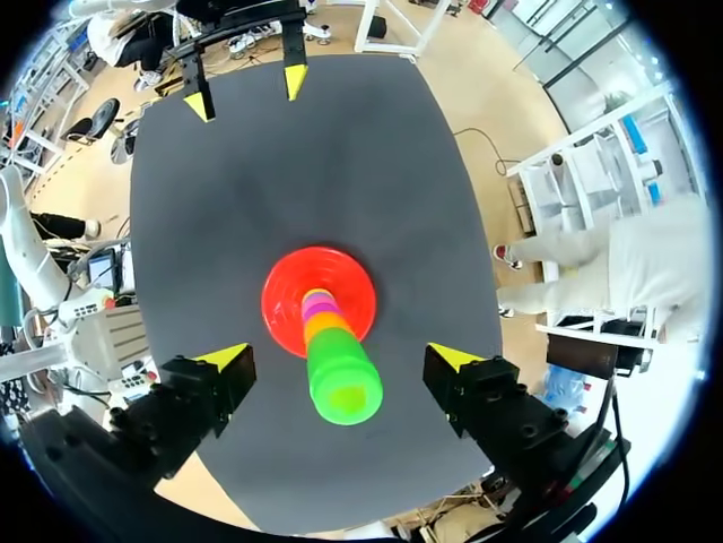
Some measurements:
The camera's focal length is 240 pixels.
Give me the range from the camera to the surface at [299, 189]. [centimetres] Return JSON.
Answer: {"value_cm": 36.7}
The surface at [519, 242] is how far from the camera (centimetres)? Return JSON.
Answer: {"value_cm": 107.2}
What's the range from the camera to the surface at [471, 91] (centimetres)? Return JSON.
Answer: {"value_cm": 131.3}
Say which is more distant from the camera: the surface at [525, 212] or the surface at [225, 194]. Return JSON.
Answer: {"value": "surface at [525, 212]"}
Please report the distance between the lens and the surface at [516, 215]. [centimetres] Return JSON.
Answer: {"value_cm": 128.0}
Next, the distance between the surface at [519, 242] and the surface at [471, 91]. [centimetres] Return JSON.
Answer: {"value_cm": 125.8}
